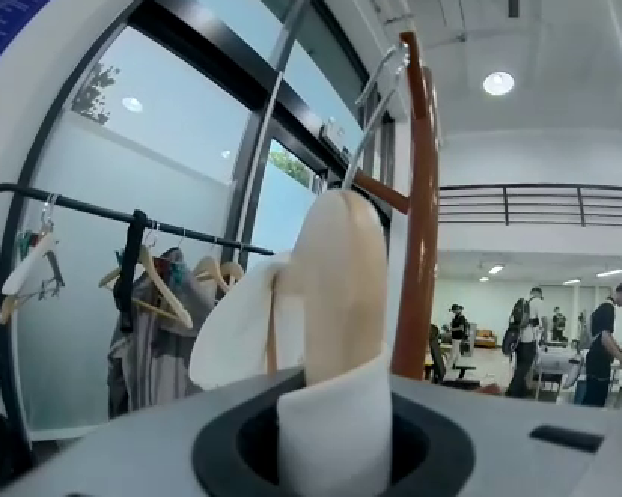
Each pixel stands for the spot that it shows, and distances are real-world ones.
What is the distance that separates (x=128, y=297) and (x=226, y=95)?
1.220m

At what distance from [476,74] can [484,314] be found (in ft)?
19.057

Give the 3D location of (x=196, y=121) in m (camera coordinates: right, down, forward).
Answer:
(-0.591, -0.655, 1.034)

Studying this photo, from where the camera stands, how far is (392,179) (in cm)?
357.4

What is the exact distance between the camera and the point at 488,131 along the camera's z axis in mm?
3922

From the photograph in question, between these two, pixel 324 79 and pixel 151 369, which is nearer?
pixel 151 369

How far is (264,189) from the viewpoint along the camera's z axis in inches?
54.39

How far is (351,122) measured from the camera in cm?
245.9

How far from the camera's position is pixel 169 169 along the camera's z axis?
937mm

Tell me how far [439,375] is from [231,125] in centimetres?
294.0

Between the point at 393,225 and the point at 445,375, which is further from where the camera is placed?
the point at 393,225

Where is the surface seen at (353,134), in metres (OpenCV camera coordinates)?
(0.476, -1.326, 2.472)

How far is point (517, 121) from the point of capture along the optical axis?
11.287 feet

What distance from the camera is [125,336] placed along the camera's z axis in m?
0.569

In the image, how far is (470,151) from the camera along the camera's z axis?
13.275ft

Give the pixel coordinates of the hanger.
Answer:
(342, 273)

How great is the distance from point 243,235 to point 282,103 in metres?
0.908

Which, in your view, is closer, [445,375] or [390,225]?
[445,375]
